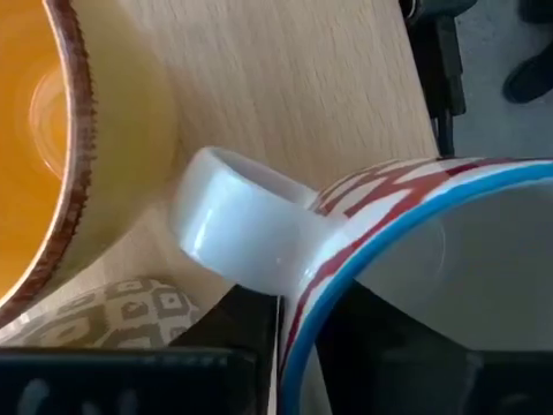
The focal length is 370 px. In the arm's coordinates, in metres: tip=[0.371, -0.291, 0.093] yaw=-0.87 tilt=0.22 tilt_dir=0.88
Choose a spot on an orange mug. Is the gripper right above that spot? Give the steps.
Orange mug: at (33, 140)
Going straight down, the gripper lands at: (291, 237)
Offset right in the image ~ -0.104 m
Offset up in the image ~ 0.042 m
Image right, in the arm's axes = (cos(yaw), sin(yaw)) = (cos(-0.87), sin(-0.87)) = (0.645, -0.764)
Image up, in the arm's axes = (-sin(yaw), cos(yaw)) = (0.764, 0.645)
Move = offset right * image right + offset up * image up = -0.104 * (0.645, -0.764) + 0.042 * (0.764, 0.645) = (-0.035, 0.107) m
Target = tip + move = (0.371, -0.291) + (-0.035, 0.107) = (0.336, -0.184) m
Length of the move = sqrt((-0.035)**2 + 0.107**2) = 0.113 m
Lined up (within 0.02 m)? 0.113 >= 0.02, so no
